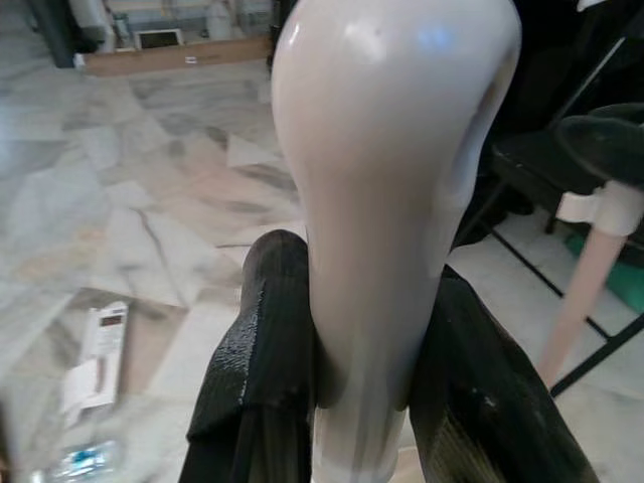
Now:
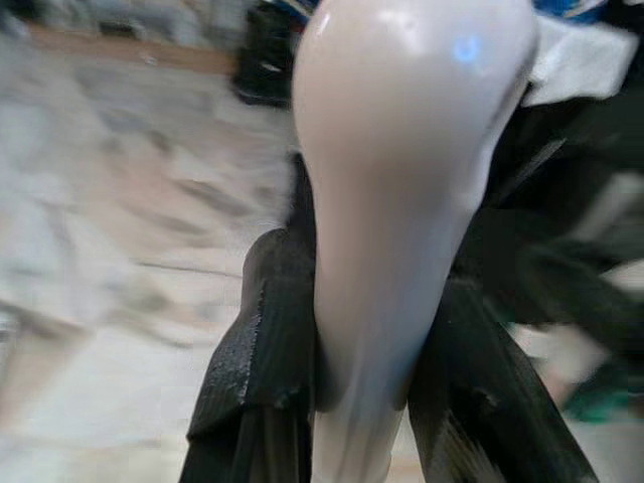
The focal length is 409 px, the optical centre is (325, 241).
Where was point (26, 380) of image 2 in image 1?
[147, 355]
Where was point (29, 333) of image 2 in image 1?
[139, 316]
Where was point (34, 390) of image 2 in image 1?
[155, 362]
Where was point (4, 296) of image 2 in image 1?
[116, 289]
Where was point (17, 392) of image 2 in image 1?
[143, 365]
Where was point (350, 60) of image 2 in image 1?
moved
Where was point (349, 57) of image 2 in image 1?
moved
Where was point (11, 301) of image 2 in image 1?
[122, 292]
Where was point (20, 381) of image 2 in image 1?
[143, 356]
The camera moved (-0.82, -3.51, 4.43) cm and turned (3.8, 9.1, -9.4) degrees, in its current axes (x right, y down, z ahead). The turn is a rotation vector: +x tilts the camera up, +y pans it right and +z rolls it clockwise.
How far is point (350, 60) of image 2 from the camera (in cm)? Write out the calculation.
Same point in image 1: it moved, so can't triangulate
Estimated depth ≈ 6.1 cm
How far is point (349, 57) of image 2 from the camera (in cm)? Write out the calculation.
Same point in image 1: it moved, so can't triangulate
Estimated depth ≈ 6.1 cm
